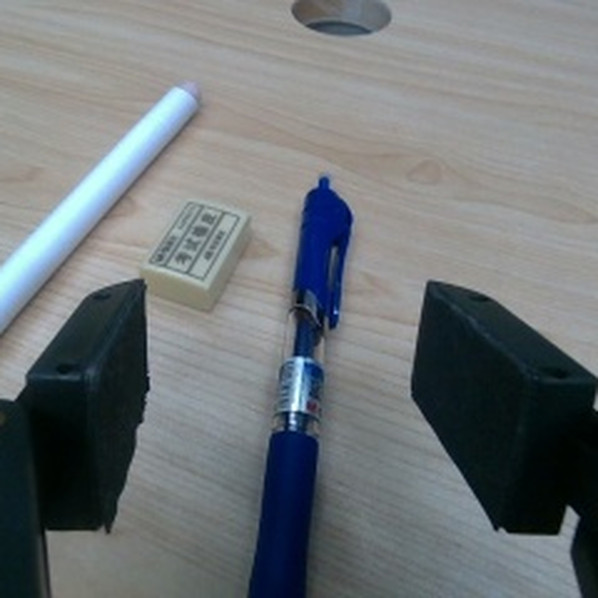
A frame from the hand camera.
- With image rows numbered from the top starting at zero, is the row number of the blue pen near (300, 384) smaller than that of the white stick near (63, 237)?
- no
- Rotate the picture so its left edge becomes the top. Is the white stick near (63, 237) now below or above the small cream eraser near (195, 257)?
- above
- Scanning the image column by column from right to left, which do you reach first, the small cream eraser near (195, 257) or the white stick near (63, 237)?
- the small cream eraser
